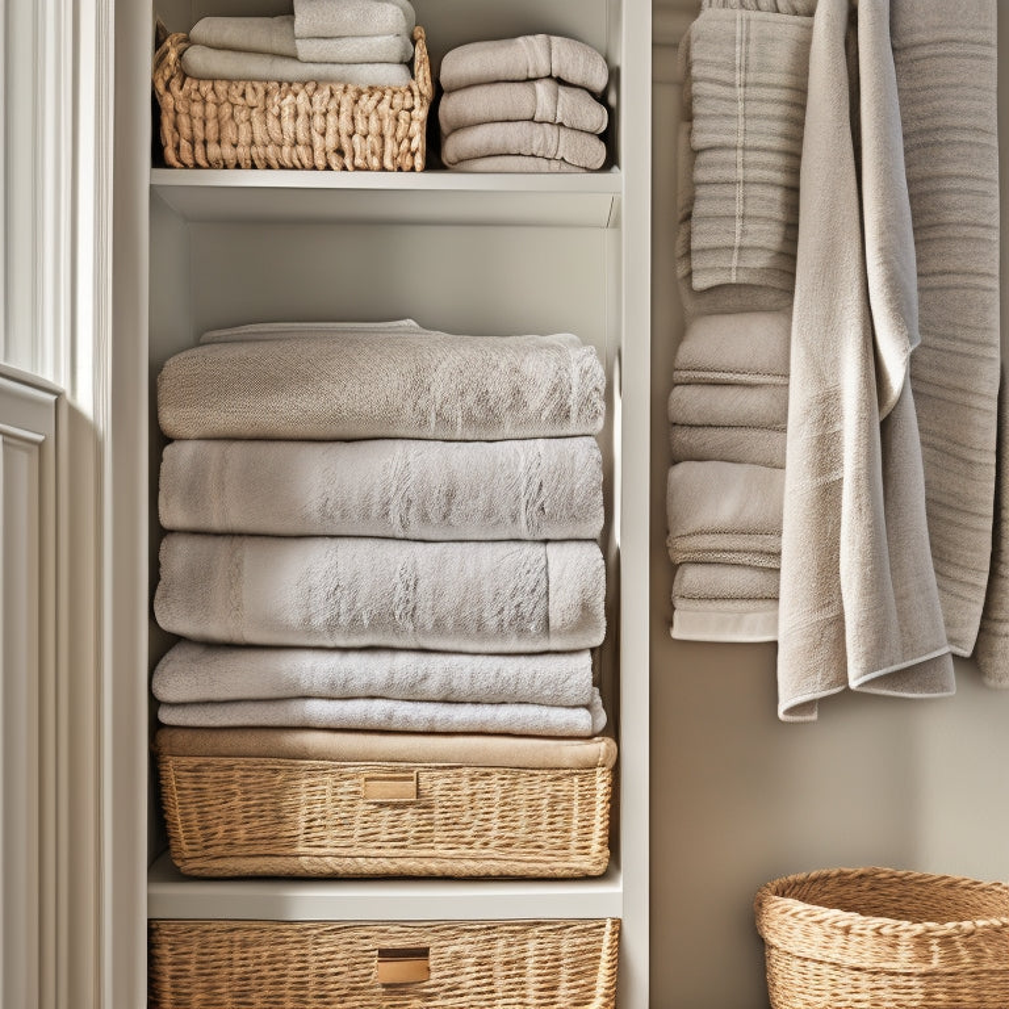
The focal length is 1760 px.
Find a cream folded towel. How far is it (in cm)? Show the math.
Position in the image: (382, 388)
Edges: (158, 388), (603, 384)
Size in the image = √((603 − 158)² + (388 − 384)²) = 445 px
True size ≈ 39.3 cm
Distance from the camera = focal length × true size ÷ size in the image = 1760 × 39.3 ÷ 445 = 155.4 cm
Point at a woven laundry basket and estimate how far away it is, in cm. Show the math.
Position in the image: (381, 966)
Edges: (149, 962), (614, 962)
Size in the image = 614 − 149 = 465 px
True size ≈ 40.6 cm
Distance from the camera = focal length × true size ÷ size in the image = 1760 × 40.6 ÷ 465 = 153.7 cm
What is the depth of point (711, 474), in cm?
171.4
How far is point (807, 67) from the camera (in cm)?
171.0
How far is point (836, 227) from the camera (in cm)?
164.7
